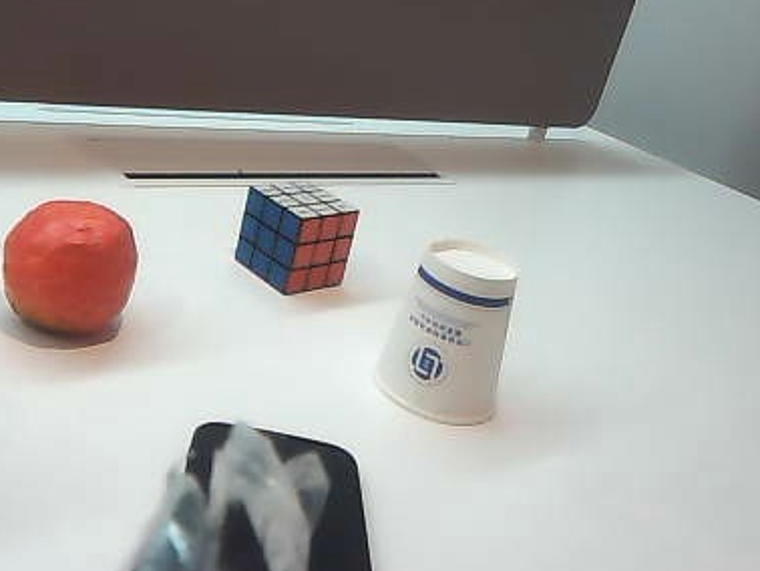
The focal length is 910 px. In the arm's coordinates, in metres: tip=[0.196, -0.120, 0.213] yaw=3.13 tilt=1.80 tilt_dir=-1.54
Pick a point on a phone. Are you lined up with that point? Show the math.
Phone: pixel (340, 529)
Spot straight below the gripper: below the picture
Offset right in the picture ≈ 0.060 m
Offset up in the picture ≈ 0.253 m
Picture right, in the arm's axes = (cos(yaw), sin(yaw)) = (cos(3.13), sin(3.13)) = (-1.000, 0.012)
Picture up, in the arm's axes = (-sin(yaw), cos(yaw)) = (-0.012, -1.000)
Move = offset right × picture right + offset up × picture up = 0.060 × (-1.000, 0.012) + 0.253 × (-0.012, -1.000) = (-0.063, -0.252) m
New position = tip + move = (0.196, -0.120) + (-0.063, -0.252) = (0.133, -0.372) m
Length of the move = √((-0.063)² + (-0.252)²) = 0.260 m
Lined up (within 0.02 m)? 0.260 ≥ 0.02, so no
